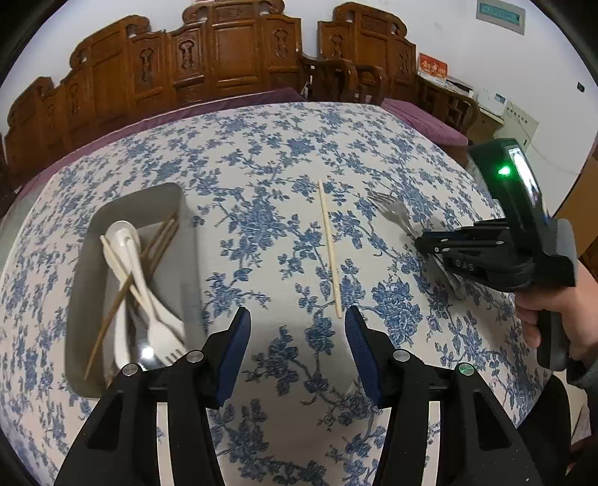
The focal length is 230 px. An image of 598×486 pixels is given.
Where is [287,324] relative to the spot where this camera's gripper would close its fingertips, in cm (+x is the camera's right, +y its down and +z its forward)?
(-0.9, 2.4, 5.7)

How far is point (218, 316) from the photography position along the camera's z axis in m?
0.187

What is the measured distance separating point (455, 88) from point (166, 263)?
194.5 centimetres

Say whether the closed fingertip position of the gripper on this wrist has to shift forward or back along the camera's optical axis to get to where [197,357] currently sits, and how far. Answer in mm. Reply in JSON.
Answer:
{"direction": "back", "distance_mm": 56}

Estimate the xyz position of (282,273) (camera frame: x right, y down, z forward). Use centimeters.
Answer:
(-1.5, 1.8, 21.7)

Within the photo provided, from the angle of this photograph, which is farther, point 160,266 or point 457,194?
point 457,194

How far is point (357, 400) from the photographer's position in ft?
0.493

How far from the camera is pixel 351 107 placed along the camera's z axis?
1.827 ft

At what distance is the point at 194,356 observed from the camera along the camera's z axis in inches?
2.94

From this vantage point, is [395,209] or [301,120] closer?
[395,209]

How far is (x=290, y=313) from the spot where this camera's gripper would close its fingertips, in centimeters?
6.6

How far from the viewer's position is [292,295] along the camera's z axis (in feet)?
0.671

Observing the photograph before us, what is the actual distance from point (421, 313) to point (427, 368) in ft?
0.490

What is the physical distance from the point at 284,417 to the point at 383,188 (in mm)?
308

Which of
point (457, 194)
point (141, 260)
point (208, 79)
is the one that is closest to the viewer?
point (141, 260)

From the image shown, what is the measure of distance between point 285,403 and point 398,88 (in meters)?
1.657

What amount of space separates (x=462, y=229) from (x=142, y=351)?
1.069ft

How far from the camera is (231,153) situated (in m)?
0.349

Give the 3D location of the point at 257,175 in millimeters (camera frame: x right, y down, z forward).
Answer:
(-59, -113, 311)

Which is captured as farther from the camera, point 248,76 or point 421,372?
point 248,76

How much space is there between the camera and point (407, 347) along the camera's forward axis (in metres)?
0.177

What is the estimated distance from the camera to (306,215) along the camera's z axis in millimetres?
265

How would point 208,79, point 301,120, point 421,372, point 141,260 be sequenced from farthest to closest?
point 208,79
point 301,120
point 141,260
point 421,372

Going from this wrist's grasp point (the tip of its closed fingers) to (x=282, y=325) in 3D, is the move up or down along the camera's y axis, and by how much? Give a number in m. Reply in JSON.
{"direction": "down", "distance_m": 0.025}

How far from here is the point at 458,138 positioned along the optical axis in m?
0.826

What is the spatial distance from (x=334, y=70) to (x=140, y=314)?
3.020ft

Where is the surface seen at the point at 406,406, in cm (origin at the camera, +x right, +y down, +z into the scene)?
(3.2, 4.6, 5.3)
